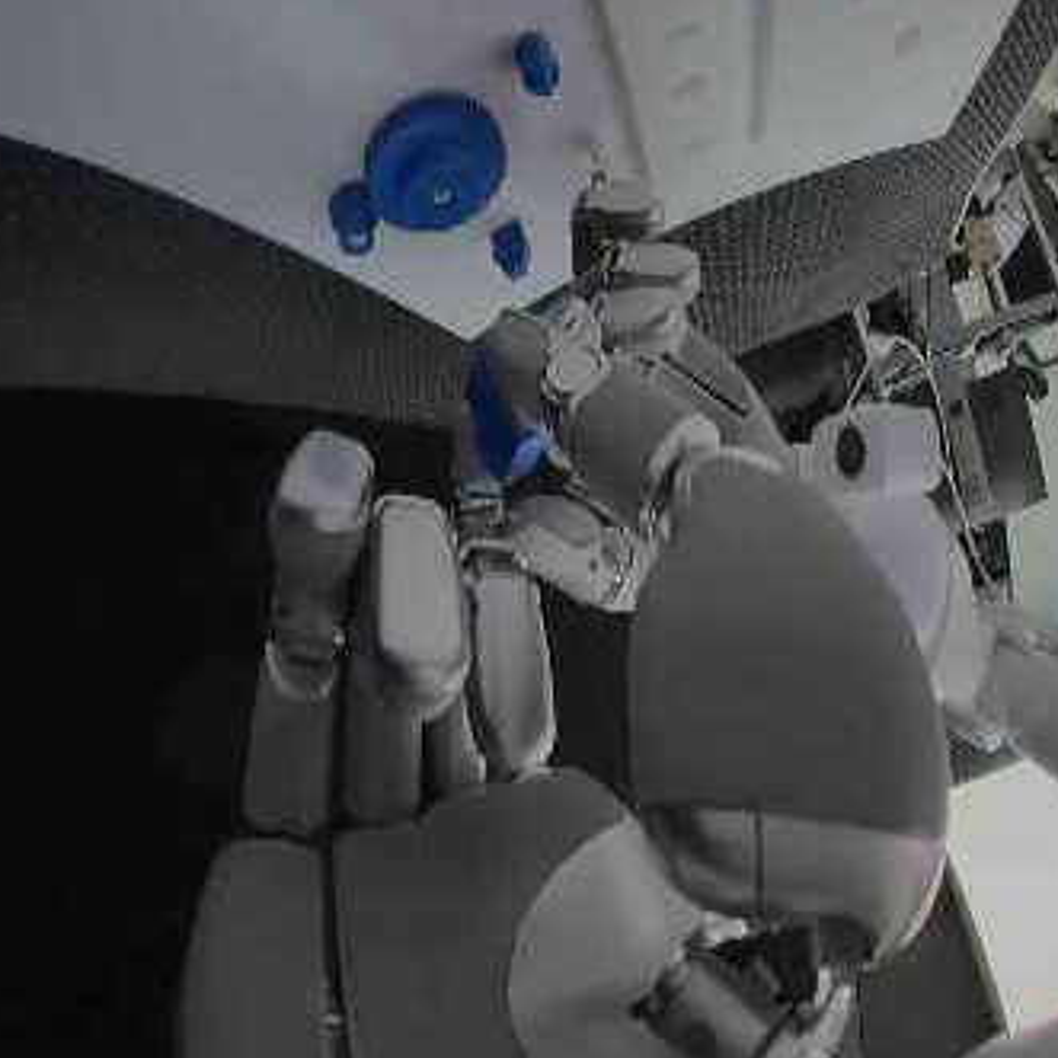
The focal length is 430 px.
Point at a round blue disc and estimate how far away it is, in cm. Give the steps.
Location: (436, 158)
Endpoints: (434, 94), (434, 231)
Size in the image = 231 - 94 = 137 px
Real size ≈ 4.7 cm
Distance = focal length · real size / size in the image = 430 · 4.7 / 137 = 14.8 cm
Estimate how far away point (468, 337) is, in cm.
32.1
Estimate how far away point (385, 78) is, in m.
0.114
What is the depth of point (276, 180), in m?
0.131
